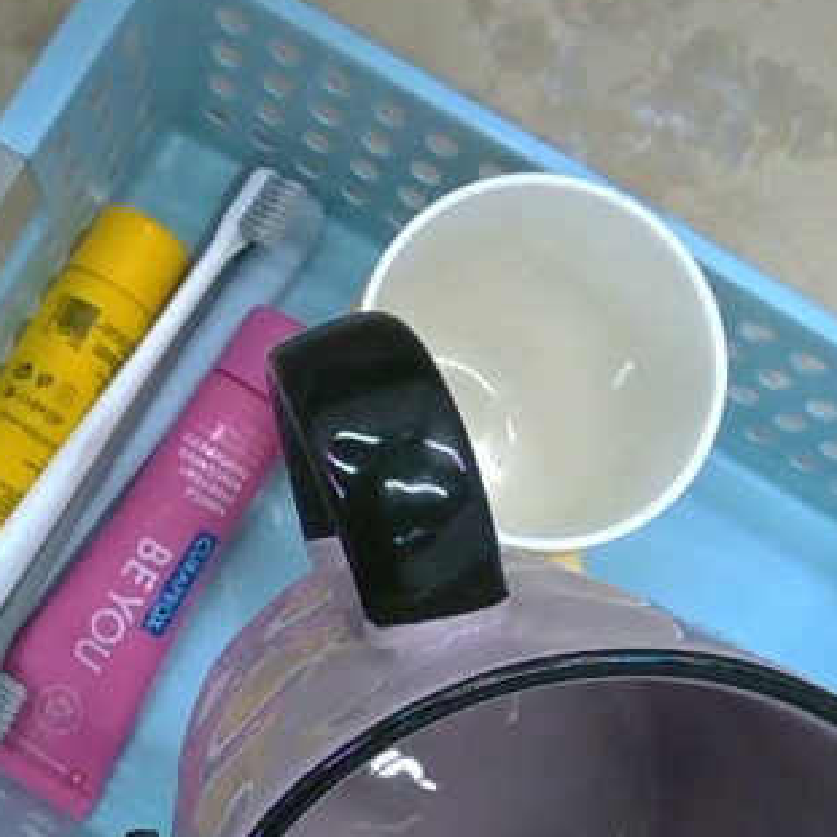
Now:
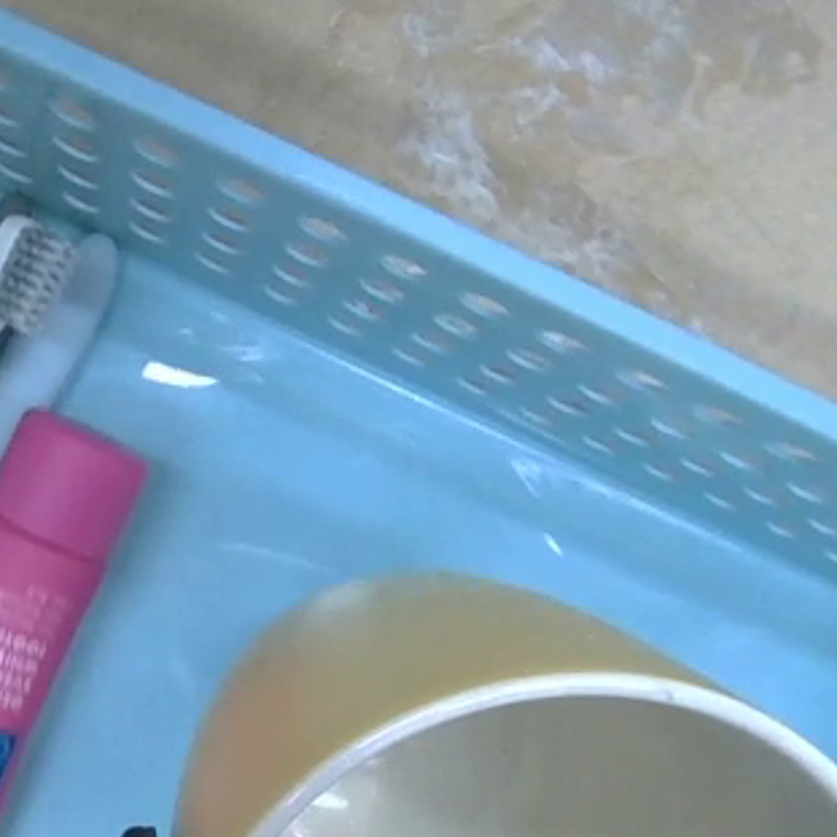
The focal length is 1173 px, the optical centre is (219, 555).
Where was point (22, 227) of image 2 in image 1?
[269, 175]
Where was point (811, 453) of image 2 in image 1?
[820, 361]
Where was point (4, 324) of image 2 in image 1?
[249, 239]
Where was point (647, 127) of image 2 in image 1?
[716, 172]
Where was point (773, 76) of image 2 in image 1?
[813, 146]
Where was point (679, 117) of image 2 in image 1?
[741, 167]
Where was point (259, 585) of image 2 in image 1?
hidden
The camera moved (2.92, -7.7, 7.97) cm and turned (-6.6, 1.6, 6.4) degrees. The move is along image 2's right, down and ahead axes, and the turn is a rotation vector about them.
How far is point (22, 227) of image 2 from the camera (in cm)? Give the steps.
Same point in image 1: (269, 175)
Lens distortion: small
Corrected for the turn = (269, 175) rotated by (6.6, -1.6, -6.4) degrees = (185, 18)
Shift in y = 18 − 227 = -209 px
Pixels from centre = 18 − 555 = -537 px
Depth = (focal length × move down − pixels from centre × move ahead) / shift = (1173 × (-7.7) − (-537) × 7.97) / (-209) = (-9032.1 − (-4279.89)) / (-209) = -4752.21 / (-209) = 22.7 cm
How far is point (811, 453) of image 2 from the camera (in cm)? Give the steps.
Same point in image 1: (820, 361)
Lens distortion: small
Corrected for the turn = (820, 361) rotated by (6.6, -1.6, -6.4) degrees = (763, 157)
Shift in y = 157 − 453 = -296 px
Pixels from centre = 157 − 555 = -398 px
Depth = (focal length × move down − pixels from centre × move ahead) / shift = (1173 × (-7.7) − (-398) × 7.97) / (-296) = (-9032.1 − (-3172.06)) / (-296) = -5860.04 / (-296) = 19.8 cm
